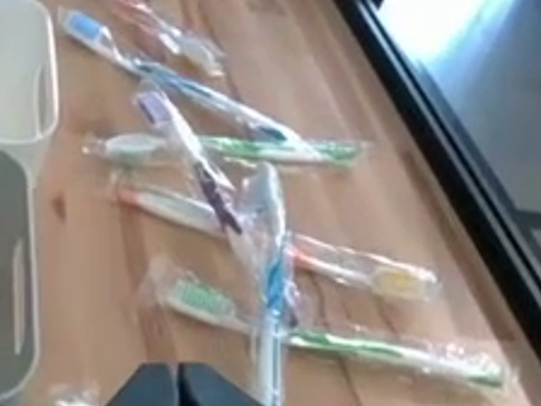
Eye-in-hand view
Of the spot at pixel (484,221) and the spot at pixel (129,305), the one with the larger depth is the spot at pixel (484,221).
The spot at pixel (80,281) has a depth from the camera of 402mm.
Along the camera's viewing axis, the spot at pixel (493,148) is 2480mm out.
The scene depth at the spot at pixel (143,267) is 427mm.
Seen from the camera, the spot at pixel (489,392) lies at a depth of 448mm.
